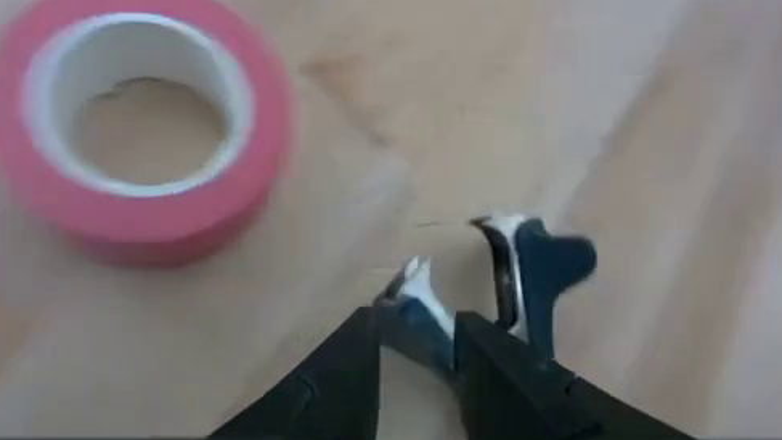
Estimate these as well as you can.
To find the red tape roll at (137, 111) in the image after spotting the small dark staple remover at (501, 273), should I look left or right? left
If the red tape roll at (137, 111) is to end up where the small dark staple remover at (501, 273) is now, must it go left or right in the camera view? right
